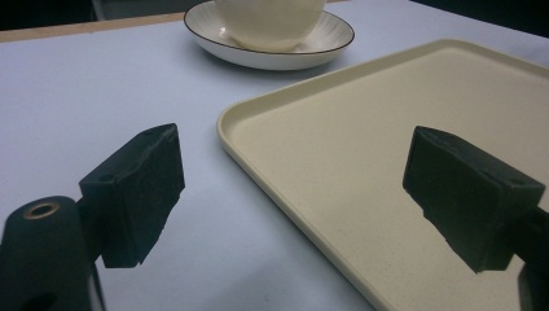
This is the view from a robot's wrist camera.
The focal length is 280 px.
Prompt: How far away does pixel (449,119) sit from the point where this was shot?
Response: I'd estimate 0.241 meters.

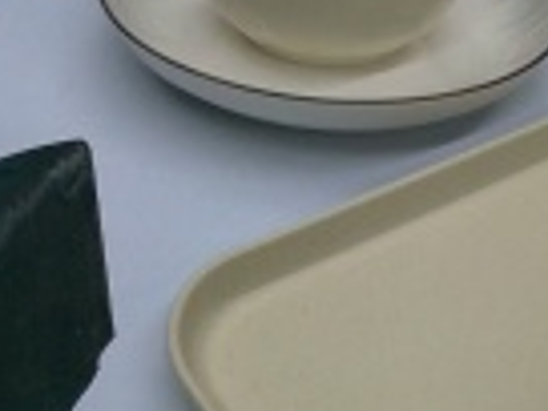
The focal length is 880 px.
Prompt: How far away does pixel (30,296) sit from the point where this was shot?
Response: I'd estimate 0.085 meters.

